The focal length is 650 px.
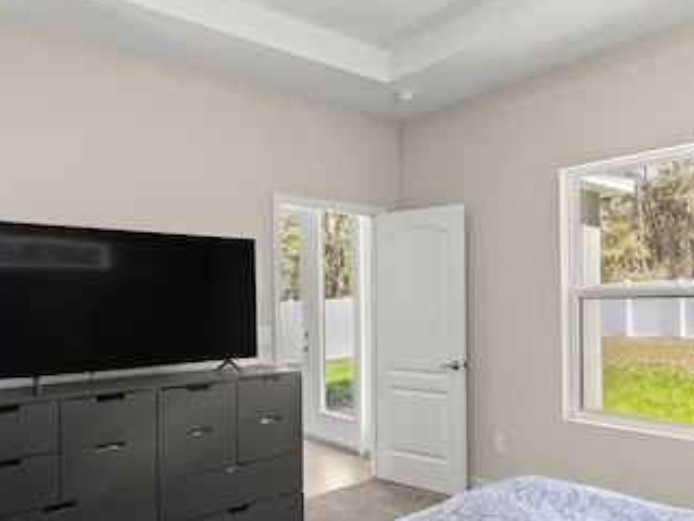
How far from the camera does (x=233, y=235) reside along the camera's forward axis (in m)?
4.12

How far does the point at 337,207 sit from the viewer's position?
4591mm

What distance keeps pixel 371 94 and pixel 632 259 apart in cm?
199

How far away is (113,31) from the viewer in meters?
3.59

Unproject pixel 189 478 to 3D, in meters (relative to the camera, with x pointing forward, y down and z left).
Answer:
(3.32, 1.07, 0.75)

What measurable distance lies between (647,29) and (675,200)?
903mm

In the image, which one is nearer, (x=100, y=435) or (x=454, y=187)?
(x=100, y=435)

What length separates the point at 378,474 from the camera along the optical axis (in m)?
4.77

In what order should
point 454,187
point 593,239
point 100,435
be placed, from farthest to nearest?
point 454,187
point 593,239
point 100,435

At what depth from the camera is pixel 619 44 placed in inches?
134

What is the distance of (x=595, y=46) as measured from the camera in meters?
3.45

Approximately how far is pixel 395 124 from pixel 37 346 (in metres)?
2.89

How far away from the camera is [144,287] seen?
3.45 meters

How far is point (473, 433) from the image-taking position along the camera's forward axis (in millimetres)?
4252

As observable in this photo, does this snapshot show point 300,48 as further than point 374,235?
No

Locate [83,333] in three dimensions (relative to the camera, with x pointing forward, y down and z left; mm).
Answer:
(3258, 345, 1184)

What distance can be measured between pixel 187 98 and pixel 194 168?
40 cm

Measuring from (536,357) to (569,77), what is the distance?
1.70 metres

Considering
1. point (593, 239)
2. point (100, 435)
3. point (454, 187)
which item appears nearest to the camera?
point (100, 435)

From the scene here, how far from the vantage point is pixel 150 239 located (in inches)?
138

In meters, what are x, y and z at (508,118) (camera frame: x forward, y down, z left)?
(4.10, -0.91, -1.05)

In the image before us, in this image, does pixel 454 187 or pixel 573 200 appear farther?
pixel 454 187

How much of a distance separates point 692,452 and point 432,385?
71.5 inches
